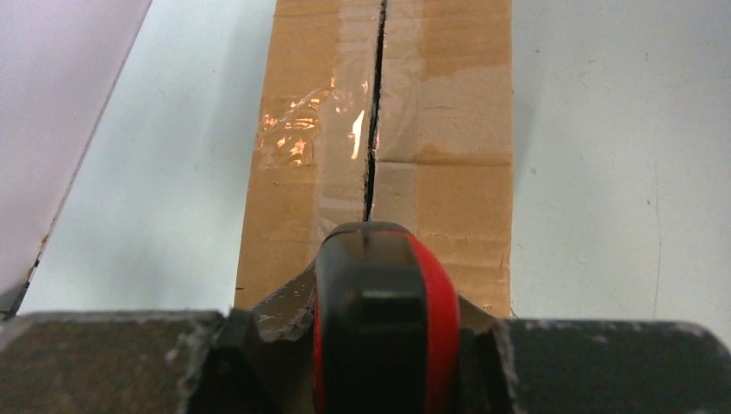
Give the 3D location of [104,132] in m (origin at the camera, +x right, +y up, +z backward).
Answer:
(-0.356, 0.101, -0.495)

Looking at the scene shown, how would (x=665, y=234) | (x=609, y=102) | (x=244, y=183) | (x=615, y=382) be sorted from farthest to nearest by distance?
1. (x=244, y=183)
2. (x=609, y=102)
3. (x=665, y=234)
4. (x=615, y=382)

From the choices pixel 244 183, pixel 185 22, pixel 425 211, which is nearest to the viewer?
pixel 425 211

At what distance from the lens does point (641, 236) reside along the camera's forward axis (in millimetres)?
341

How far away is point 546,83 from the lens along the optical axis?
390 millimetres

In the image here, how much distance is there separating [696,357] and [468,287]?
0.136 meters

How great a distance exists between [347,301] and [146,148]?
20.06 inches

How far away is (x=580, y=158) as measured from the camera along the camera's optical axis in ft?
1.203

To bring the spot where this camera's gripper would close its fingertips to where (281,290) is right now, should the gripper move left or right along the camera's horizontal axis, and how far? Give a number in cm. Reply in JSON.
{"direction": "left", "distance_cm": 2.2}

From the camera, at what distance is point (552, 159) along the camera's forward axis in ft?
1.219

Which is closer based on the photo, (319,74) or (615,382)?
(615,382)

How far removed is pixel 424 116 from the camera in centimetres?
17.5

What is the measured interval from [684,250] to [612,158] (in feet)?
0.338

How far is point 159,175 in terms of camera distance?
462 mm

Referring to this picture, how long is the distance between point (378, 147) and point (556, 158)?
27.0 cm

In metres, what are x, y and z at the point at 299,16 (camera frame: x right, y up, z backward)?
(-0.036, 0.099, -0.191)

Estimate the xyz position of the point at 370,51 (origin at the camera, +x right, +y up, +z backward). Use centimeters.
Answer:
(0.1, 7.6, -18.1)

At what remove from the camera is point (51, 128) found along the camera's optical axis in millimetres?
502

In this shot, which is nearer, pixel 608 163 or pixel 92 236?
pixel 608 163

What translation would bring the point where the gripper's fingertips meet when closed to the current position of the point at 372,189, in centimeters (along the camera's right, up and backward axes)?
(0.3, 2.6, -2.5)

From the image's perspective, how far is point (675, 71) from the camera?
0.366 meters

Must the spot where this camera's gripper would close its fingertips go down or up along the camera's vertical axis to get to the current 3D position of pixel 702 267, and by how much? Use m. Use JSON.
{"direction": "down", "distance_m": 0.036}

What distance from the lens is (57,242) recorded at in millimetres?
475

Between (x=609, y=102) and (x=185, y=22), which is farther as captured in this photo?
(x=185, y=22)

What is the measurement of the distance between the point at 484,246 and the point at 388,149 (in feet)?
0.205

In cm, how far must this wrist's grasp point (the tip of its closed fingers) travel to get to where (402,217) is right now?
3.2

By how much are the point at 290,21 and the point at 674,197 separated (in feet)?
1.216
